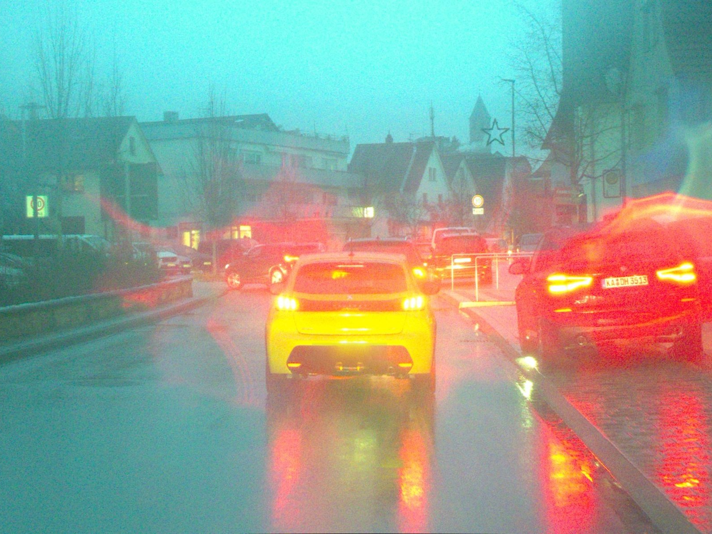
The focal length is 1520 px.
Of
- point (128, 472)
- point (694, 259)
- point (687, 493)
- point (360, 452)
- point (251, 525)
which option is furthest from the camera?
point (694, 259)

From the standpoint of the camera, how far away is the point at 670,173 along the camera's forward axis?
3827 centimetres

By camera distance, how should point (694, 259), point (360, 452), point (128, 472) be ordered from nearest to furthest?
point (128, 472), point (360, 452), point (694, 259)

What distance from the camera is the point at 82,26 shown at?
30395 mm

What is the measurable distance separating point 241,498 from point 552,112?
45.0ft

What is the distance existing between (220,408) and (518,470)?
437 centimetres

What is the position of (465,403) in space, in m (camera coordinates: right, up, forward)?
(1.04, -1.29, 14.53)

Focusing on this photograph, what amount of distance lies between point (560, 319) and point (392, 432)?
334 centimetres

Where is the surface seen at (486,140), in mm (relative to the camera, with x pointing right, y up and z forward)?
(6588, 6353, 77123)

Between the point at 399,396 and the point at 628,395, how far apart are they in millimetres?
2227

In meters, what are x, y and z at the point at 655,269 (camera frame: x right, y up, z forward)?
(3.35, -0.03, 17.05)

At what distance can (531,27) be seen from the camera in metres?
22.6

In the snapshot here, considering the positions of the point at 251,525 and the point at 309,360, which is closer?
the point at 251,525

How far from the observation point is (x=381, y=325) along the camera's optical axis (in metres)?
14.6

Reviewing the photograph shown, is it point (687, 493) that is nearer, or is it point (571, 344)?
point (687, 493)

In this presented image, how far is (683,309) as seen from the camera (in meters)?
17.0

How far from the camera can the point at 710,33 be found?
116 ft

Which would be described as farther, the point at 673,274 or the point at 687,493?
the point at 673,274

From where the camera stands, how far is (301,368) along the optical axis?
14.6m

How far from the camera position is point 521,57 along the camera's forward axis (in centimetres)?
2222

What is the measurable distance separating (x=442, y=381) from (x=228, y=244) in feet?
163

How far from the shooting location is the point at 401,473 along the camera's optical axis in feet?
47.8

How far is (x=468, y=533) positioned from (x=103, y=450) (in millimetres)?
3882
